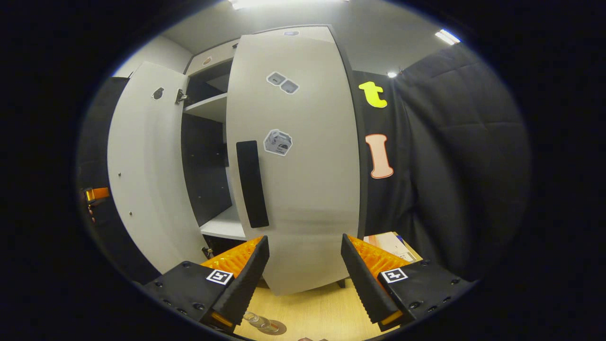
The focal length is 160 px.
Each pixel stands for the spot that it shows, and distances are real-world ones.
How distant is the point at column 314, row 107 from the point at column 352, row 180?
19.7 cm.

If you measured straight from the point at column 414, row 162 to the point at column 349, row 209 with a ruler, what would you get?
81.7 cm.

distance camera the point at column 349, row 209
33.2 cm.

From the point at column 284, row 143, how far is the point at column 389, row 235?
71.0 cm.

